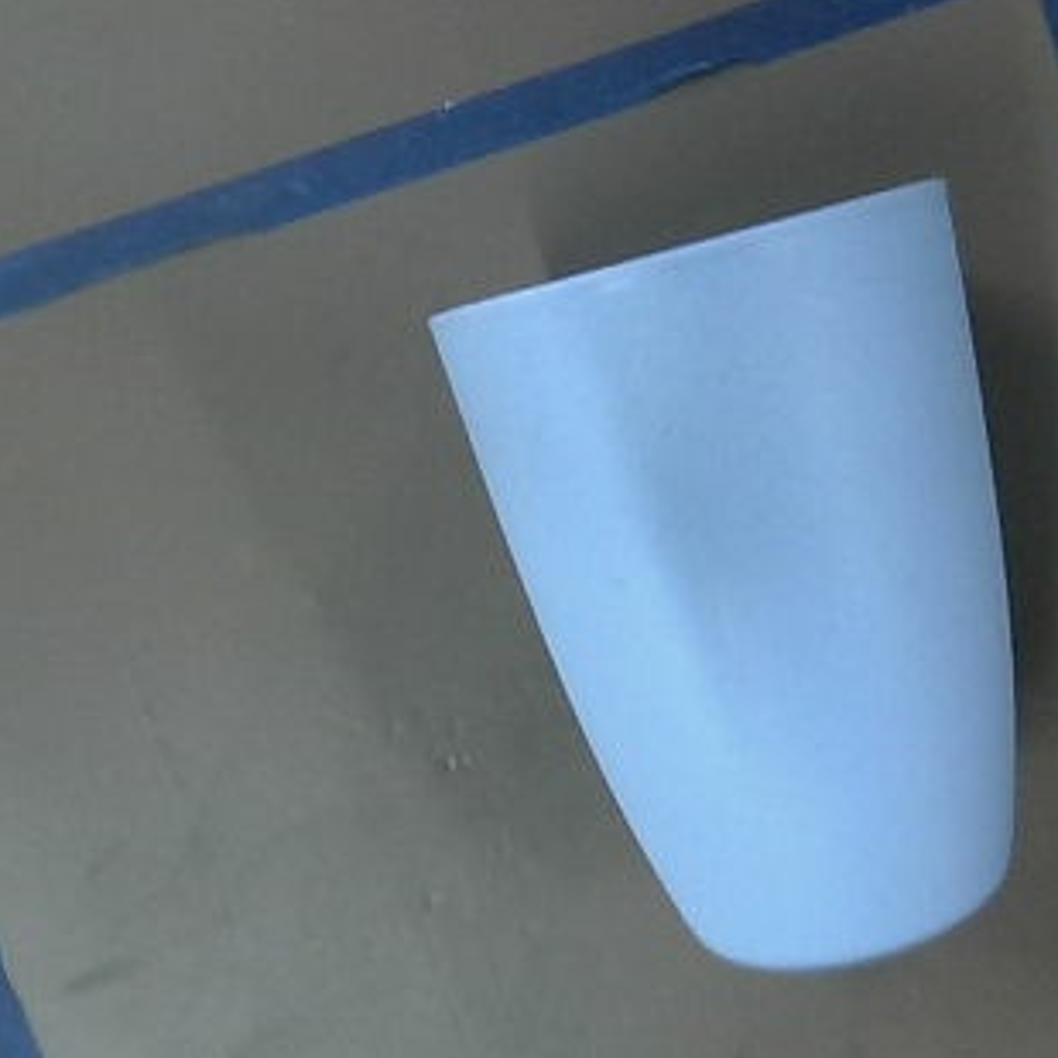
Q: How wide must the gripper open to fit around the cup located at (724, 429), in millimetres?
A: Around 68 millimetres, I'd say.
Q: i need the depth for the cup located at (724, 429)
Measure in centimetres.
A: 21.6 centimetres, roughly.
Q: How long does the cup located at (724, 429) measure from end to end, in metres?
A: 0.106 metres end to end.
